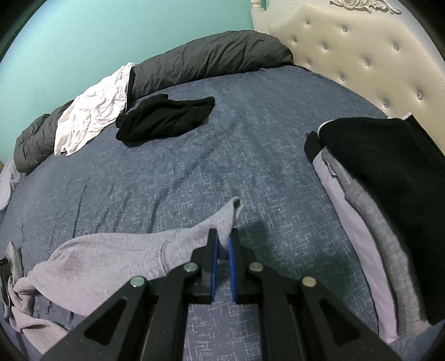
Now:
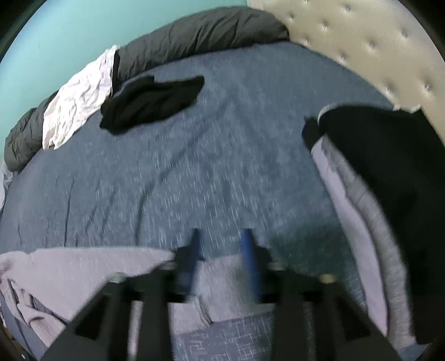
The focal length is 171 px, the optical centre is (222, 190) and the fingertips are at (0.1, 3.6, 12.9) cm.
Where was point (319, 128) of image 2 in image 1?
[319, 141]
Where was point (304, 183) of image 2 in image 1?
[307, 190]
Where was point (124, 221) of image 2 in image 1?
[136, 224]
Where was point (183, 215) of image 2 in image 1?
[195, 220]
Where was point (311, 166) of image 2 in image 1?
[313, 176]
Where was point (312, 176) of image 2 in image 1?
[314, 184]
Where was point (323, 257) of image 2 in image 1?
[327, 255]
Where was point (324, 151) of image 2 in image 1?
[324, 161]
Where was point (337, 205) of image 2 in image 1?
[338, 207]
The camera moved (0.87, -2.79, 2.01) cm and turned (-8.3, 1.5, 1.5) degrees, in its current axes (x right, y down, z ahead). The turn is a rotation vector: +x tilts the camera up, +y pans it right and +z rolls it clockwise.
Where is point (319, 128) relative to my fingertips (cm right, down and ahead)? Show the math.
Match in image 1: (319, 141)
Lens distortion: too large to triangulate
Estimated depth: about 19.3 cm
Right of the camera: about 13.2 cm
Down from the camera: about -8.4 cm
Offset = (right, down, depth) - fingertips = (13.2, -8.4, 19.3) - (0.1, 3.6, 12.9) = (13.1, -12.0, 6.4) cm
Would the fingertips close on that exact spot? no
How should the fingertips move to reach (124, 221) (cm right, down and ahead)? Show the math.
Match in image 1: (136, 224)
Lens distortion: large, but it mostly cancels out here
Without the rotation = (136, 224) rotated by (8.3, -1.5, -1.5) degrees = (133, 201)
Shift in y = 201 - 221 = -20 px
Pixels from centre = 201 - 190 = 11 px
Depth = (focal length * move down - pixels from centre * move ahead) / shift = (171 * (-2.79) - 11 * 2.01) / (-20) = (-477.09 - 22.11) / (-20) = -499.2 / (-20) = 25.0 cm
Right of the camera: about -16.5 cm
Down from the camera: about 5.2 cm
Offset = (right, down, depth) - fingertips = (-16.5, 5.2, 25.0) - (0.1, 3.6, 12.9) = (-16.6, 1.6, 12.1) cm
Would the fingertips close on that exact spot? no
